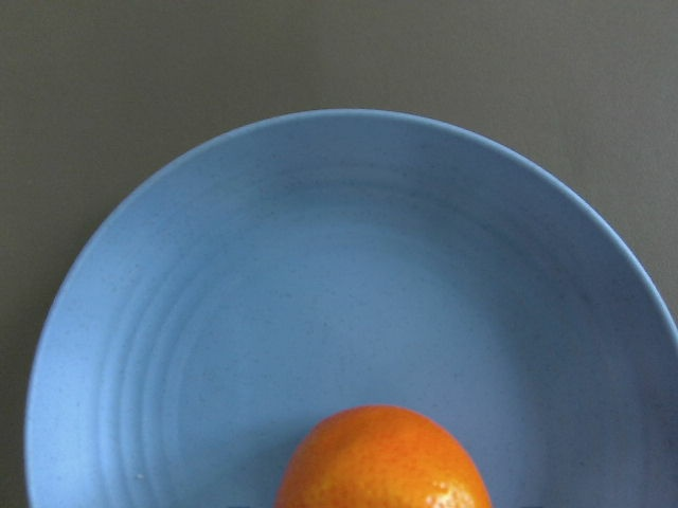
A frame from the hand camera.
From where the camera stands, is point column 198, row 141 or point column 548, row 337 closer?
Point column 548, row 337

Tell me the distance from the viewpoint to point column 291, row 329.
0.194 m

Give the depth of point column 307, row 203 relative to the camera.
0.191 m

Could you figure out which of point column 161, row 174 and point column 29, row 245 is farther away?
Point column 29, row 245

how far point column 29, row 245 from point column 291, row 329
0.126 m

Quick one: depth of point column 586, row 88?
0.186 m

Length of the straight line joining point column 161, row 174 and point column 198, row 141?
0.039 m

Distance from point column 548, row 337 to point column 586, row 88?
0.096 m

